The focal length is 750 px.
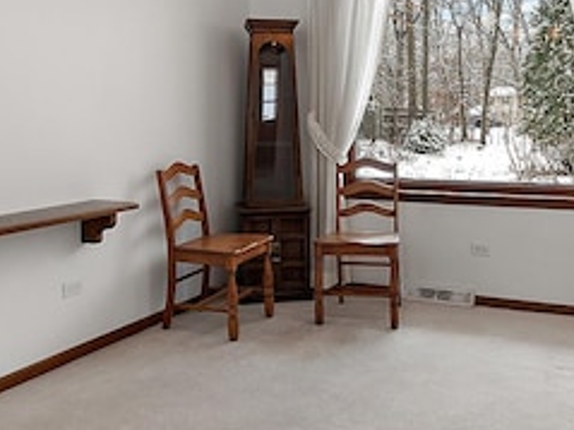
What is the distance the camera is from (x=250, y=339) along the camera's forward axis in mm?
4283

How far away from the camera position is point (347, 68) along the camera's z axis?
5.02 meters

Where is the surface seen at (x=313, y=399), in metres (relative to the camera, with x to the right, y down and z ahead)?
(0.13, 0.80, 3.42)

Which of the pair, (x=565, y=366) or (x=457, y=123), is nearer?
(x=565, y=366)

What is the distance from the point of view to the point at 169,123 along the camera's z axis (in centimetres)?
470

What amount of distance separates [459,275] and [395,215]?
62 centimetres

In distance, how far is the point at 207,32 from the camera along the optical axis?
4.99 metres

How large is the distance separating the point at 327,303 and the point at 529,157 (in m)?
1.64

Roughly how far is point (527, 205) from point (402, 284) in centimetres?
102

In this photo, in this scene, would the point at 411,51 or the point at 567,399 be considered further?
the point at 411,51

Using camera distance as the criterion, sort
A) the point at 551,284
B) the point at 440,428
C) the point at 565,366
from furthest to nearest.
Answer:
the point at 551,284 → the point at 565,366 → the point at 440,428

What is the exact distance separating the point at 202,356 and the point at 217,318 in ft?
2.30

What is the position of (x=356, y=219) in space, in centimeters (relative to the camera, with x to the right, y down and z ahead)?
(50, 2, 525)

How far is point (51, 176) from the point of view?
3.89m

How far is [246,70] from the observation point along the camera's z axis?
17.7 feet

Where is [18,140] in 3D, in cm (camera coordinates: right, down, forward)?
(-129, -37, 367)

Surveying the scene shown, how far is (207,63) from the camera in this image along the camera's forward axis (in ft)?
16.5

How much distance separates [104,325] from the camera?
4311mm

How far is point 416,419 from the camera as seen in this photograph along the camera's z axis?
3.20 metres

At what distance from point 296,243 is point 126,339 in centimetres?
130

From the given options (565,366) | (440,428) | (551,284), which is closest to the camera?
(440,428)

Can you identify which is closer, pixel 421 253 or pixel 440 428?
pixel 440 428

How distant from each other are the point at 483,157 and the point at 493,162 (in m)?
0.07
